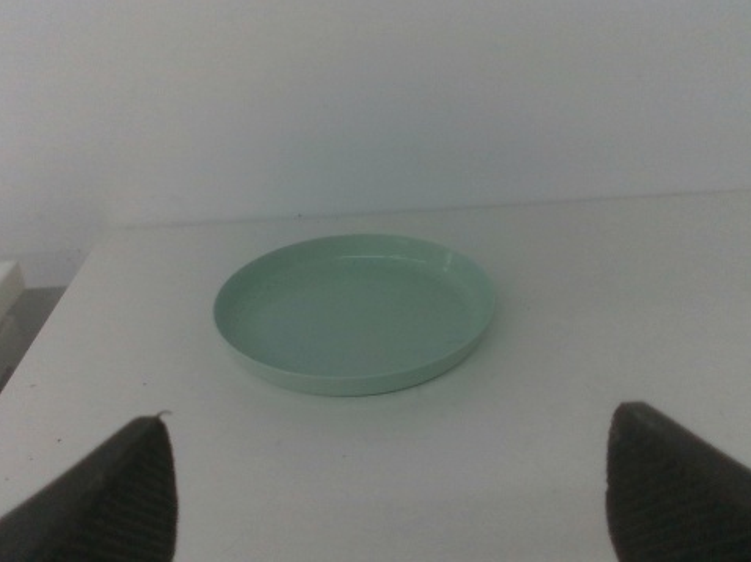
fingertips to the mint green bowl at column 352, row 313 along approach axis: 34 cm
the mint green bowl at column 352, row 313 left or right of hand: left
